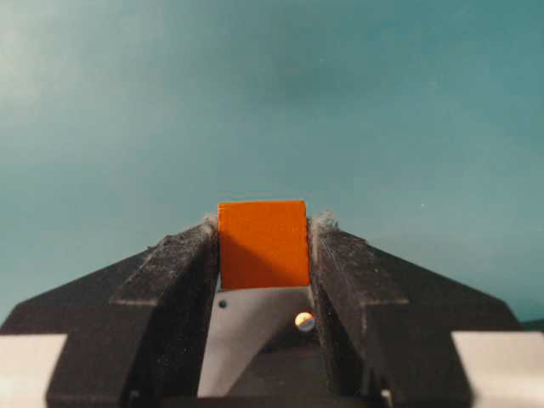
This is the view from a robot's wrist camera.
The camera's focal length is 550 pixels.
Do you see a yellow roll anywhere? no
